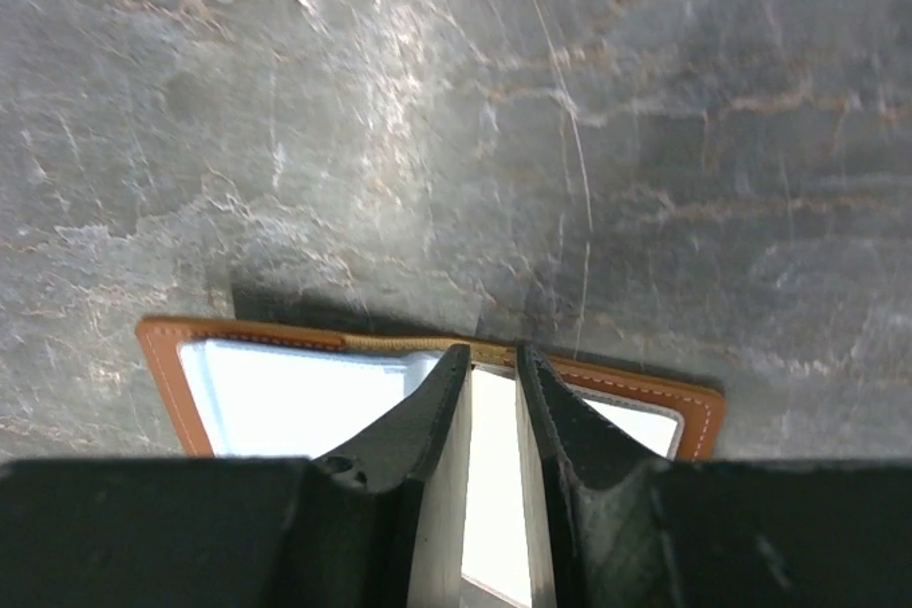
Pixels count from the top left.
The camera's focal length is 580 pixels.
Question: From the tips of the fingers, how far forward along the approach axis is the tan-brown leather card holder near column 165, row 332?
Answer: About 0.8 in

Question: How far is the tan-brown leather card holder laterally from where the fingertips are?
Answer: 4.0 in left

